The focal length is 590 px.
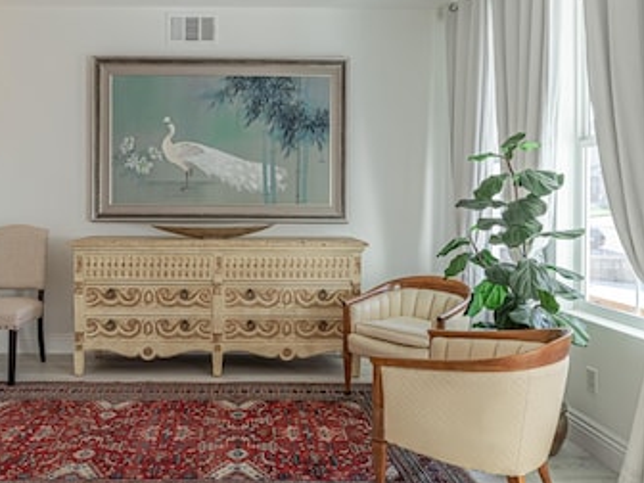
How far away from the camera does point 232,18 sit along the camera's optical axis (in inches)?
183

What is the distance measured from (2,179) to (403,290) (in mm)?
3262

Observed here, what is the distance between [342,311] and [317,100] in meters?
1.71

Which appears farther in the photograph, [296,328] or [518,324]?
[296,328]

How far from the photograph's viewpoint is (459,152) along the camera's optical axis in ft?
14.4

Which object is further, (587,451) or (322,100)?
(322,100)

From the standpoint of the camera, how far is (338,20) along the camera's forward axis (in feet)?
15.7

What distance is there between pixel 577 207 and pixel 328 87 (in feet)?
7.19

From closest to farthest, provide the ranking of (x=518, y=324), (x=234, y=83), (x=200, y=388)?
(x=518, y=324) → (x=200, y=388) → (x=234, y=83)

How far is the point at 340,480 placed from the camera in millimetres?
2718

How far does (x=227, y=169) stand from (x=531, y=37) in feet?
7.84

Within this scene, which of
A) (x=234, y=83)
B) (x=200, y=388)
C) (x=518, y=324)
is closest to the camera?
(x=518, y=324)

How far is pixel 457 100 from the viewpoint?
449 cm

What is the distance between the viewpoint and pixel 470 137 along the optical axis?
13.9 feet

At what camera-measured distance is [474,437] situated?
2.31 m

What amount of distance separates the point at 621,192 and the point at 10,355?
3610 mm

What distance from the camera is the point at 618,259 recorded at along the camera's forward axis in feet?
10.4

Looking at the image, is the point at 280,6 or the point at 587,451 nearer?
the point at 587,451

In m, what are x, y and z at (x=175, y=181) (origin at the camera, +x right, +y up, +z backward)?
(-1.18, 0.49, -4.62)

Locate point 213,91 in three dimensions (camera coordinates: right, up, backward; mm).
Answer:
(-879, 1213, -4631)

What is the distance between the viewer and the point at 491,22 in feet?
12.8

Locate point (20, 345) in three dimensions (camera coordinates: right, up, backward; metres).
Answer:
(-2.46, -0.85, -4.62)

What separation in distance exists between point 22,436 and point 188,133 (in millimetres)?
2540
